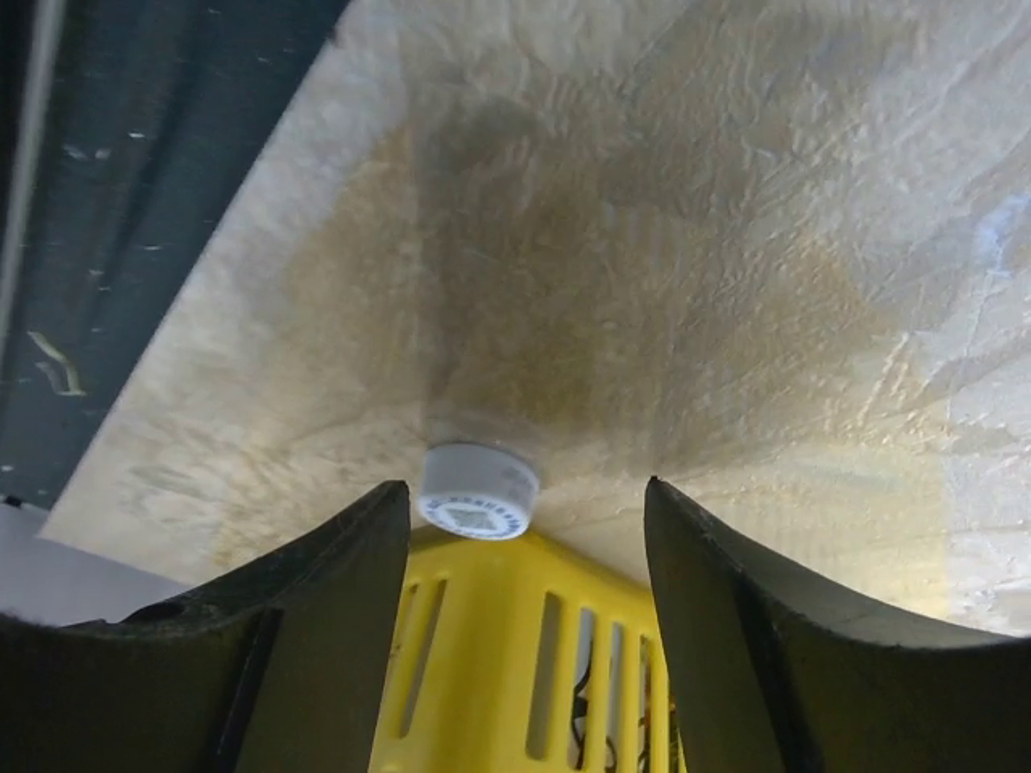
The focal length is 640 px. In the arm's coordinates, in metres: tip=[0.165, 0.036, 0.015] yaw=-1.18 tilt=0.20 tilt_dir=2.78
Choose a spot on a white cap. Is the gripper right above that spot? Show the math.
White cap: pixel (477, 495)
Where the gripper would land: (527, 440)
Offset right in the picture ≈ -0.010 m
Offset up in the picture ≈ -0.003 m
Picture right, in the arm's axes = (cos(yaw), sin(yaw)) = (cos(-1.18), sin(-1.18)) = (0.381, -0.925)
Picture up, in the arm's axes = (-sin(yaw), cos(yaw)) = (0.925, 0.381)
Move = offset right · picture right + offset up · picture up = -0.010 · (0.381, -0.925) + (-0.003) · (0.925, 0.381) = (-0.007, 0.008) m
Target = tip + move = (0.165, 0.036) + (-0.007, 0.008) = (0.158, 0.044) m
Length of the move = √((-0.007)² + 0.008²) = 0.011 m
Lined up (within 0.02 m)? 0.011 < 0.02, so yes
